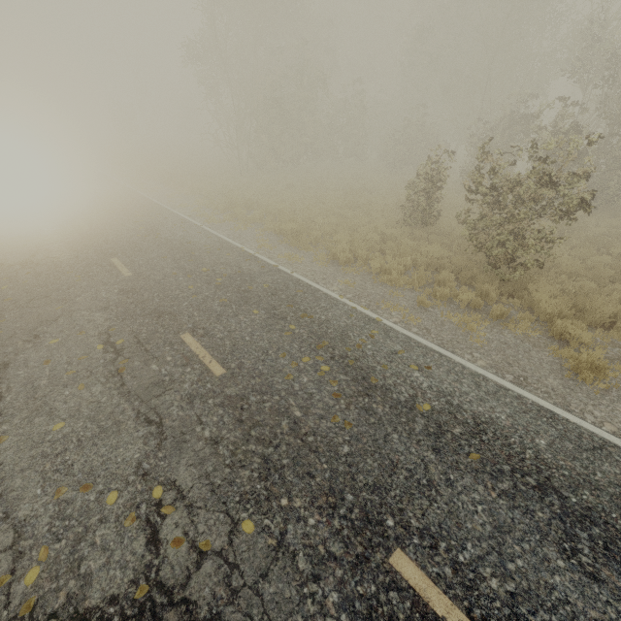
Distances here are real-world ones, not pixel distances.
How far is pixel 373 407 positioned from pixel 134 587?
3.43m

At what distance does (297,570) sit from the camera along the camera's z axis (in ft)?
10.1

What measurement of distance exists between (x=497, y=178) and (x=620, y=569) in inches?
335

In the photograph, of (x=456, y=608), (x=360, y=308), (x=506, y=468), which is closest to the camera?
(x=456, y=608)

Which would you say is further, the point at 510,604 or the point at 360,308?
the point at 360,308

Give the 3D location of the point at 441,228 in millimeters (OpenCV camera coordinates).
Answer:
(5234, -3288, 12453)

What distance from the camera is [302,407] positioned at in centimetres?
477

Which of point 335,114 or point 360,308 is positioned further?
point 335,114

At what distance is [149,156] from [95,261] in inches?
979

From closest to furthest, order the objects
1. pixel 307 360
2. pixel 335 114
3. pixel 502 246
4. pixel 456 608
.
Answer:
pixel 456 608 < pixel 307 360 < pixel 502 246 < pixel 335 114

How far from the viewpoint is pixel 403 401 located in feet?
16.2

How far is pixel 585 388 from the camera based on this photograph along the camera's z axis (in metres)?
5.60

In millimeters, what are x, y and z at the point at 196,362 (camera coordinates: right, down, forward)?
(-2040, 929, 5555)

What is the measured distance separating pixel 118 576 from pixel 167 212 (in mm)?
13779

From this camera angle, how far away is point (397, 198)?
17.4 metres

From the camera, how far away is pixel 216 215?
46.8 feet

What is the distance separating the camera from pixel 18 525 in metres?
3.42

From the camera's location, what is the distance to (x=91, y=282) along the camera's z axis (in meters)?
8.01

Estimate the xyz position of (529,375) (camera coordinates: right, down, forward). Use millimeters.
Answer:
(4135, 1219, 5867)

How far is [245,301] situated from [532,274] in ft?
28.2
